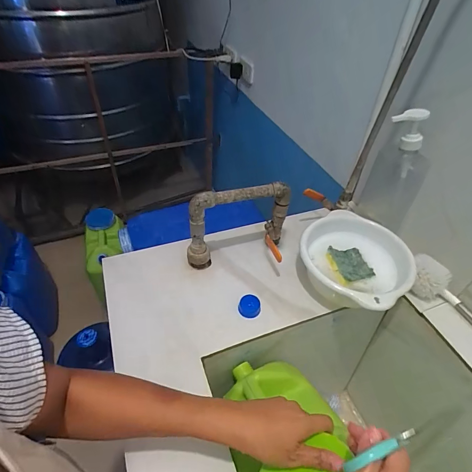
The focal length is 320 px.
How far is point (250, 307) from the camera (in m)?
0.56
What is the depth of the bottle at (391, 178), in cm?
63.0
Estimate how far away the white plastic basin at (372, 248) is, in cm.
60.9
